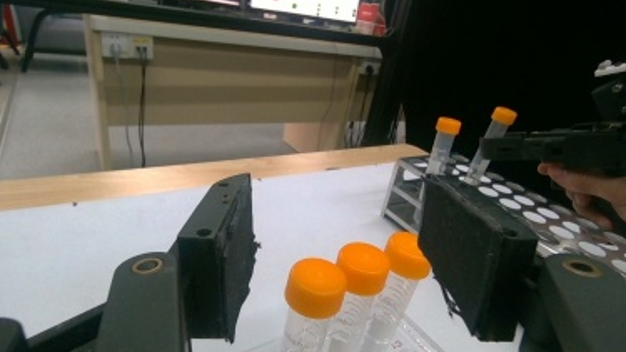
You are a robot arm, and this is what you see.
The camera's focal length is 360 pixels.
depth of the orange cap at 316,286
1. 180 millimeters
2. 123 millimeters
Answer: 2
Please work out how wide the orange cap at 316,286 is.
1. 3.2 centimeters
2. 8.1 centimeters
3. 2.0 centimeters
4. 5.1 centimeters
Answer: 3
